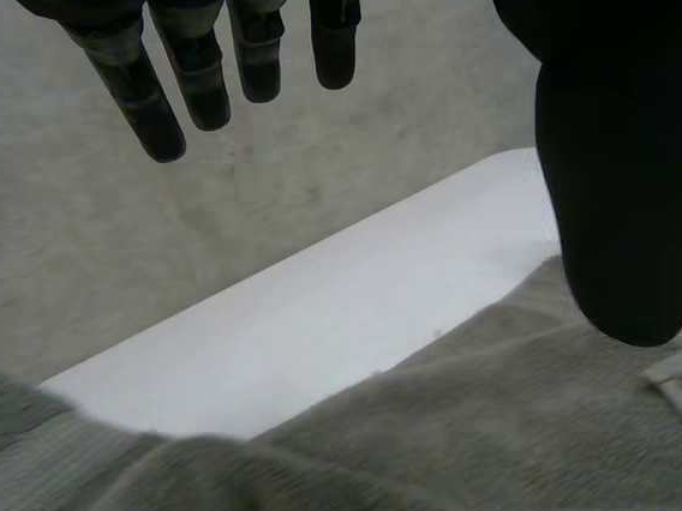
The range from the camera to the surface at 400,92 is 81.3 centimetres.
Out of the surface at 554,462 and the surface at 418,272, closest to the camera is the surface at 554,462.
The estimated depth of the surface at 126,124 from the camera is 59.1 centimetres.
The distance between the lens and the surface at 167,164 is 62.1 centimetres.
